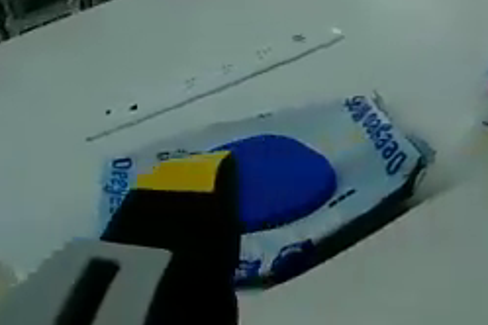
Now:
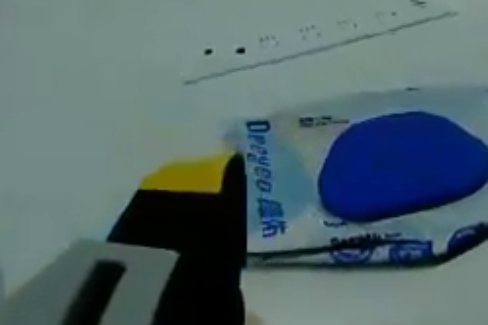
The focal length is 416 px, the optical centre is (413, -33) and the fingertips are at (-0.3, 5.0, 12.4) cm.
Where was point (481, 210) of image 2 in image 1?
[316, 226]
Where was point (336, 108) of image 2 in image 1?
[191, 141]
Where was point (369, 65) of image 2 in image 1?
[241, 100]
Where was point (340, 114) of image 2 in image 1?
[193, 146]
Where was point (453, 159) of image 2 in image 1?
[295, 178]
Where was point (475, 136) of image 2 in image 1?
[318, 152]
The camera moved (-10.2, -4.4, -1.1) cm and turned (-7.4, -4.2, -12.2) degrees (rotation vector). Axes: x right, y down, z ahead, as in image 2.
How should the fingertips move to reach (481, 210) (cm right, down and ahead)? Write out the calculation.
Same point in image 1: (316, 226)
Lens distortion: too large to triangulate
Depth by eye: about 21.0 cm
Right of the camera: about 3.9 cm
Down from the camera: about 14.1 cm
Offset = (right, down, depth) - fingertips = (3.9, 14.1, 21.0) - (-0.3, 5.0, 12.4) = (4.2, 9.1, 8.6) cm
Would closing now pinch that exact spot? no
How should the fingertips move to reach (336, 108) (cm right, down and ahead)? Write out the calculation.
Same point in image 1: (191, 141)
Lens distortion: too large to triangulate
Depth by eye: about 27.6 cm
Right of the camera: about -5.4 cm
Down from the camera: about 9.9 cm
Offset = (right, down, depth) - fingertips = (-5.4, 9.9, 27.6) - (-0.3, 5.0, 12.4) = (-5.1, 4.9, 15.2) cm
Would closing now pinch that exact spot? no
